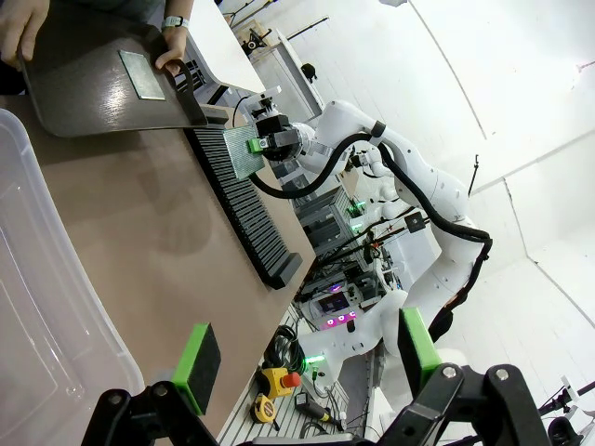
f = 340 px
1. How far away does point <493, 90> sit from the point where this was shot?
About 350.9 centimeters
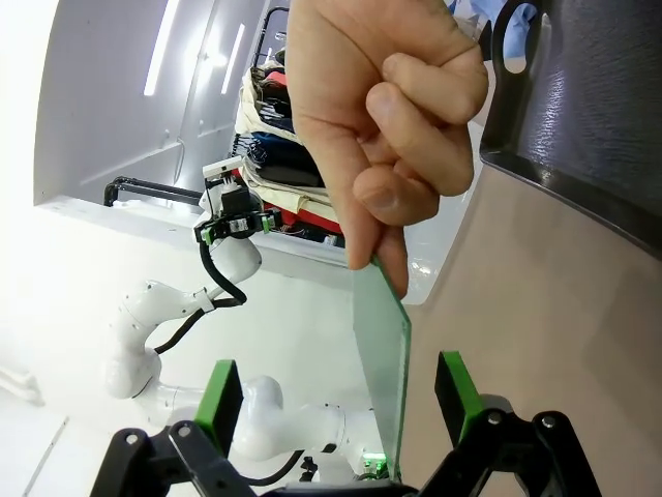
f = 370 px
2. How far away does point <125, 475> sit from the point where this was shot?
About 7.3 centimeters
